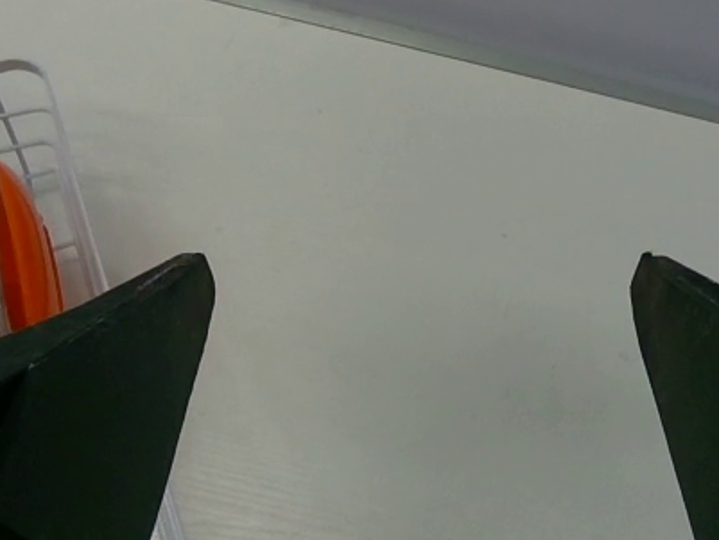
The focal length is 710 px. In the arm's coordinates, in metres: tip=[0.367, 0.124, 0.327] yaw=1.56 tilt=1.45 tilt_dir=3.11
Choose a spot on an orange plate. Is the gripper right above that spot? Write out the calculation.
Orange plate: pixel (31, 291)
Going straight down, the gripper lands at: (331, 512)
Gap right in the image ≈ -0.149 m
Gap up in the image ≈ 0.067 m
Image right, in the arm's axes = (cos(yaw), sin(yaw)) = (cos(1.56), sin(1.56)) = (0.011, 1.000)
Image up, in the arm's axes = (-sin(yaw), cos(yaw)) = (-1.000, 0.011)
Move = gap right · image right + gap up · image up = -0.149 · (0.011, 1.000) + 0.067 · (-1.000, 0.011) = (-0.069, -0.148) m
New position = tip + move = (0.367, 0.124) + (-0.069, -0.148) = (0.298, -0.024) m
Distance to move = √((-0.069)² + (-0.148)²) = 0.163 m
Lined up (within 0.02 m)? 0.163 ≥ 0.02, so no
